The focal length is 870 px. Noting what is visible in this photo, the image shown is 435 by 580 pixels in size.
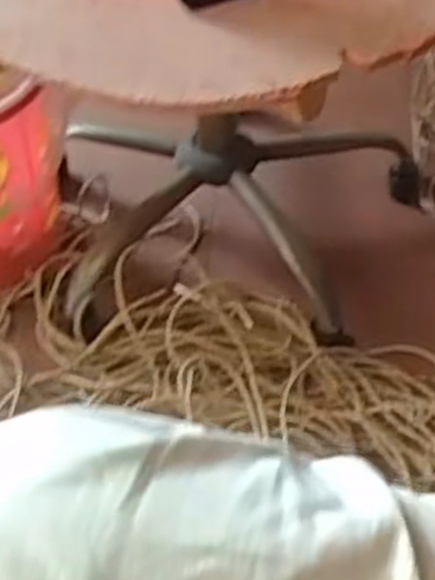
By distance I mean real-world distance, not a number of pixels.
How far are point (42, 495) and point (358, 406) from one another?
0.638 meters

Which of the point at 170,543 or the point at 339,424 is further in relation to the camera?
the point at 339,424

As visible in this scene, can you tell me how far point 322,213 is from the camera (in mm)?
1106

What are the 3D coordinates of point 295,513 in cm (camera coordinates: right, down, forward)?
(2.7, 7.7, 29.5)

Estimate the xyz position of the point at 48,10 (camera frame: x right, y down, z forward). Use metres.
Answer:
(-0.129, -0.213, 0.688)

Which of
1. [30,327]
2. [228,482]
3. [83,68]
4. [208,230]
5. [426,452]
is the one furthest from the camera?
[208,230]

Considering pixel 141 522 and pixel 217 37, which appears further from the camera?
pixel 217 37

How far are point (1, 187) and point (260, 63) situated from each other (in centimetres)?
36.7

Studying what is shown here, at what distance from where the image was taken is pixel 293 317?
931 millimetres

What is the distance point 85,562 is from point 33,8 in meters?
0.526

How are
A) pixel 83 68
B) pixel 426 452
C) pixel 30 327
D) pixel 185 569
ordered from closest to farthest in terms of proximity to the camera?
pixel 185 569 → pixel 83 68 → pixel 426 452 → pixel 30 327

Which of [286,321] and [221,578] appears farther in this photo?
[286,321]

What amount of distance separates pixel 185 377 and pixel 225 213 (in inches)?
11.89

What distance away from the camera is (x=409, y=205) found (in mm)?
1114

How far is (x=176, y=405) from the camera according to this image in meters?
0.865

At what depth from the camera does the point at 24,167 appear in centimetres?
92.8

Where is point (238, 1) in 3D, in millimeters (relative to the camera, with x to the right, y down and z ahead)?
(17, -222, 691)

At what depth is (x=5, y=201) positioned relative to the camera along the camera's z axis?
930 mm

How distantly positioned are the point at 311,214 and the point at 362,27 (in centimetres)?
43.1

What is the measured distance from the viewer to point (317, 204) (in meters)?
1.106

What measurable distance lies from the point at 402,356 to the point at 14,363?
0.415 m

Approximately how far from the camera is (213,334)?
0.918 m

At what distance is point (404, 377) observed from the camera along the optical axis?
36.30 inches
